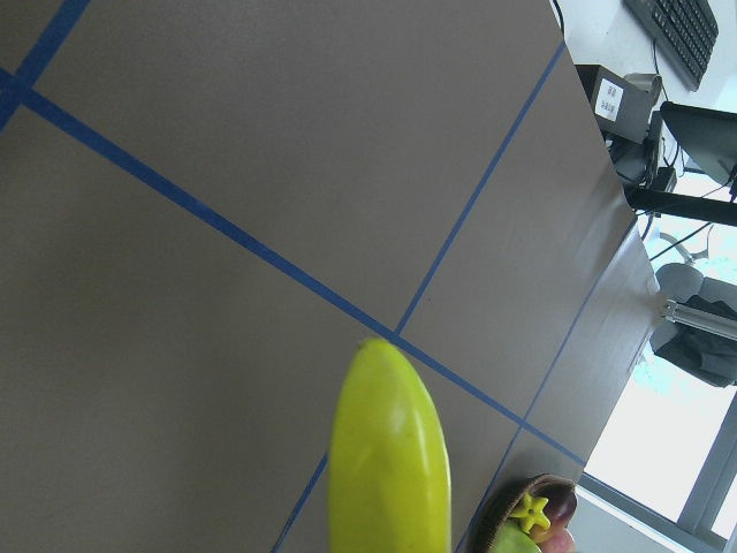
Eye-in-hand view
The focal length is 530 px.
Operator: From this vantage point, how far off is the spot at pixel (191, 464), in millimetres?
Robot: approximately 439 mm
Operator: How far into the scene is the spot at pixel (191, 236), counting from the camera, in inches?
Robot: approximately 14.9 in
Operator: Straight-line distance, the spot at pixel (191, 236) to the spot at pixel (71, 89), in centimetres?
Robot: approximately 11.7 cm
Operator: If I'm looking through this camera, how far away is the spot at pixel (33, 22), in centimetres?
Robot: approximately 28.2 cm
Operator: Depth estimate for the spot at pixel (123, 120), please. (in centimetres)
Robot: approximately 32.7 cm
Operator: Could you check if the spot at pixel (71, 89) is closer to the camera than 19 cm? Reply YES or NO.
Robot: NO
